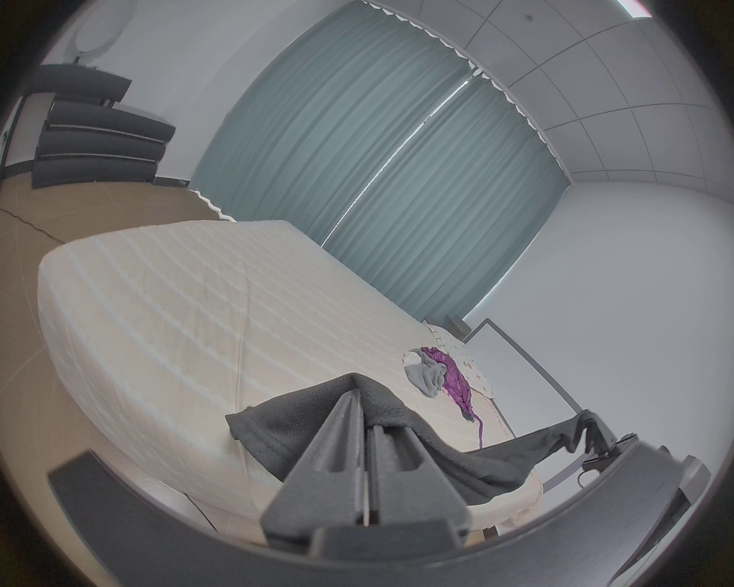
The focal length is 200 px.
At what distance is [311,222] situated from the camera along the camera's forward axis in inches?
68.64

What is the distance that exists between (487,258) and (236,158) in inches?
108.40

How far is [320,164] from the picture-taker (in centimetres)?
155.7

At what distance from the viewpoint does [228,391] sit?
0.916 feet

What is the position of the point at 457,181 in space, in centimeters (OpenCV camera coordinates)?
(85.5, -105.2, 161.4)

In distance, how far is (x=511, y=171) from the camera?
1.553 meters

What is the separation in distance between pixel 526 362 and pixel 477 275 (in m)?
1.052

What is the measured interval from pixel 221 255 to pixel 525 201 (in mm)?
2591

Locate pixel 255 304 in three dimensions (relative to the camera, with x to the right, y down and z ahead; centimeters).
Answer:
(-30.5, 2.9, 50.4)

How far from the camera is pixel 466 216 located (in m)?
1.734

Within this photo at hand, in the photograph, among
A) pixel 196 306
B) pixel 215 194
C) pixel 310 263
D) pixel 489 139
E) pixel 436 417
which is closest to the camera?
pixel 196 306

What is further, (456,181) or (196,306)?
(456,181)

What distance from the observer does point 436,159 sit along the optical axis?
5.073 ft

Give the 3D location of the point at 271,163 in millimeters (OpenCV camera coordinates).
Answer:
(-880, -1209, 1530)

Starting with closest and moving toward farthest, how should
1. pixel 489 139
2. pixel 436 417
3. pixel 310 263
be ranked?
pixel 436 417
pixel 310 263
pixel 489 139

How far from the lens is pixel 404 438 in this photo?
0.061m

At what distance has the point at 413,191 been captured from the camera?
1.656 metres

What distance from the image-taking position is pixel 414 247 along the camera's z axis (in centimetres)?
184.6

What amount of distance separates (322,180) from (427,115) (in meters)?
1.158

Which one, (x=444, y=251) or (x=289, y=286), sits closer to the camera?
(x=289, y=286)

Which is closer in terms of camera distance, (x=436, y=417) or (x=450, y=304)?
(x=436, y=417)

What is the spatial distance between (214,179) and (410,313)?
251.7cm

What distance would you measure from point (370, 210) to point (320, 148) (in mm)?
728
